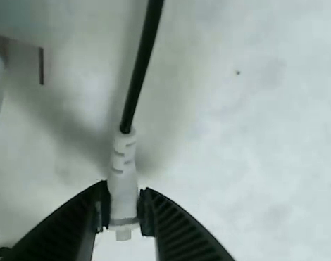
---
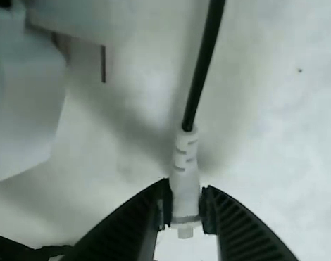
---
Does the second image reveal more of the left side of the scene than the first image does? yes
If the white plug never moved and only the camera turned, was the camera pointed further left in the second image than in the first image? yes
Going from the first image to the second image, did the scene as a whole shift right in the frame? yes
